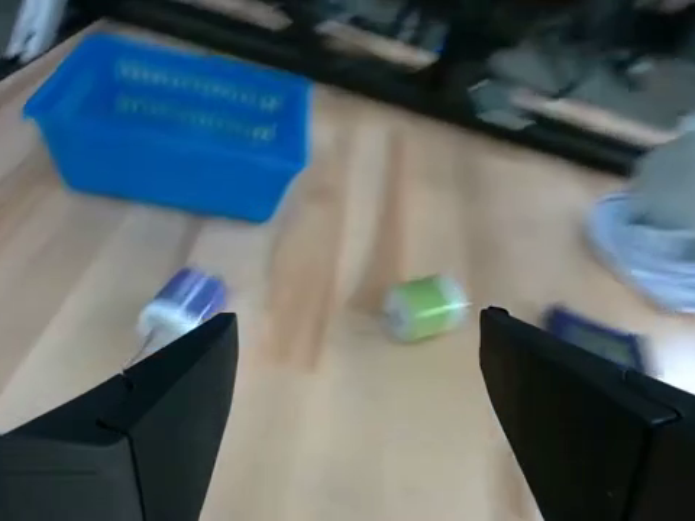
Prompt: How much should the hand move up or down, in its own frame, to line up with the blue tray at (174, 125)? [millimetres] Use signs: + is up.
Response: 24

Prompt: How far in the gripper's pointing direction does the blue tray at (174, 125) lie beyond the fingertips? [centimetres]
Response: 27.2

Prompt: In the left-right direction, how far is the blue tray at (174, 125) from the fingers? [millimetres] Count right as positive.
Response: -124

